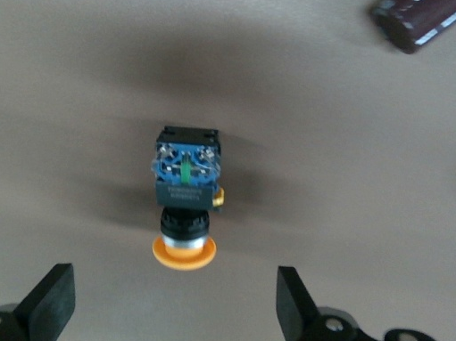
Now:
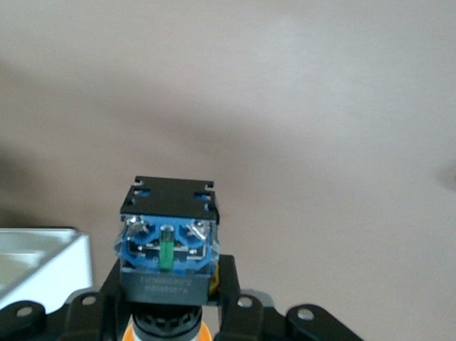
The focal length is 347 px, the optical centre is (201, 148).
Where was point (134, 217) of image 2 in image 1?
moved
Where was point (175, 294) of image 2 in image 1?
moved
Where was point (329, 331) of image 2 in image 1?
on the gripper
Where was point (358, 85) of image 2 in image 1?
out of view
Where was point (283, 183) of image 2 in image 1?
[11, 77]
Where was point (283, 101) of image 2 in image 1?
out of view
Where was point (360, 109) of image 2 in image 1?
out of view
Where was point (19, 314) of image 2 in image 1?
on the gripper
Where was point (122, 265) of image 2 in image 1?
on the gripper
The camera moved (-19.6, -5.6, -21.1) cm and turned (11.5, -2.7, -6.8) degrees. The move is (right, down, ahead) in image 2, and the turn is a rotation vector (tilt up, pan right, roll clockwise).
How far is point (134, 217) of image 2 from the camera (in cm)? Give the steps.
In image 1: it moved, so can't triangulate
Depth ~ 12.7 cm
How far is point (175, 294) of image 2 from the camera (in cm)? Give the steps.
In image 1: it moved, so can't triangulate
Depth ~ 12.8 cm
